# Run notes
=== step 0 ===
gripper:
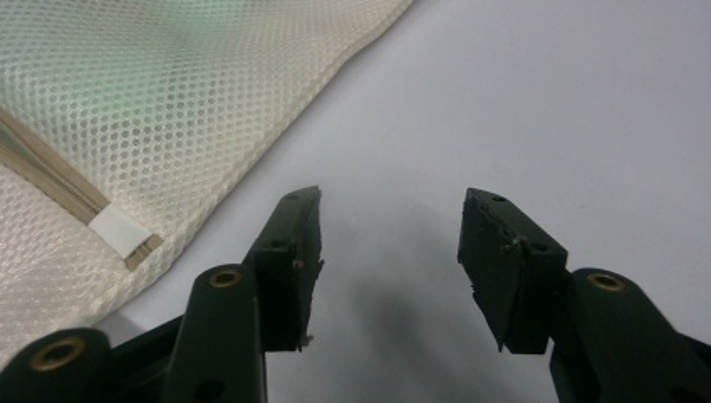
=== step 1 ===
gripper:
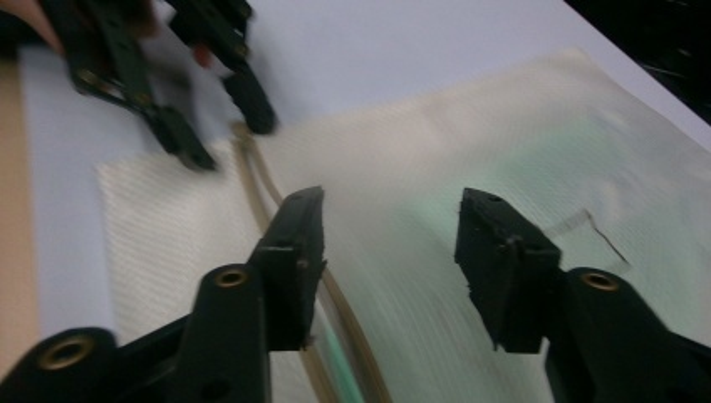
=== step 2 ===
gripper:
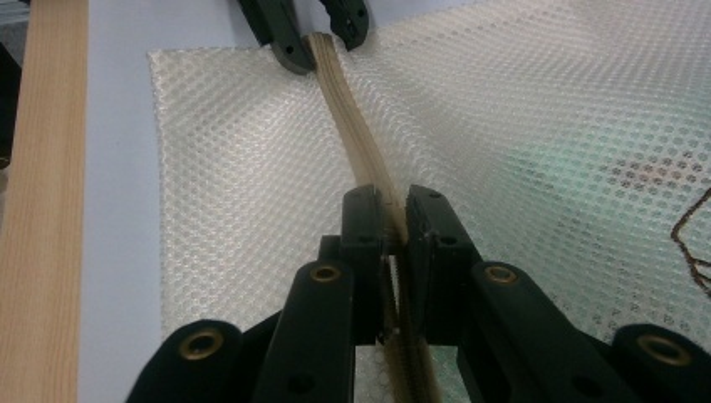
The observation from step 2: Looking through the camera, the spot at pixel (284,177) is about 14.6 cm away.
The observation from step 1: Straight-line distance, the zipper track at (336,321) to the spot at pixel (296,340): 9.8 cm.
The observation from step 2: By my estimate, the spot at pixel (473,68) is 16.5 cm from the camera.
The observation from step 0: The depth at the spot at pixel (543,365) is 12.5 cm.
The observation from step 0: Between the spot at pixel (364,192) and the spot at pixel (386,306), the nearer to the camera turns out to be the spot at pixel (386,306).
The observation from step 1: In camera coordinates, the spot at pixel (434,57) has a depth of 30.8 cm.
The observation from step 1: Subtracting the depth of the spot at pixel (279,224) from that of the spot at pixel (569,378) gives -2.1 cm.
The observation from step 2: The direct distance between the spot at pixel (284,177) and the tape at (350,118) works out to 3.6 cm.
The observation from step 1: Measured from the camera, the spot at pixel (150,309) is 16.6 cm away.
